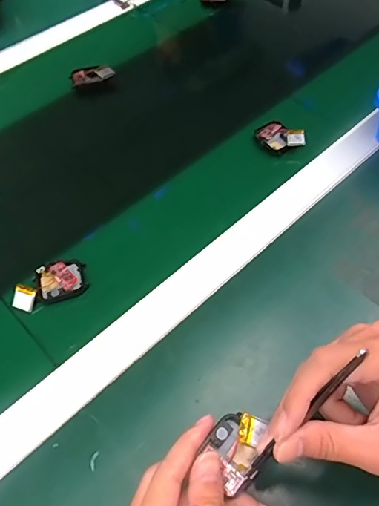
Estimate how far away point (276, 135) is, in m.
0.51
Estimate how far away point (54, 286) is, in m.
0.41
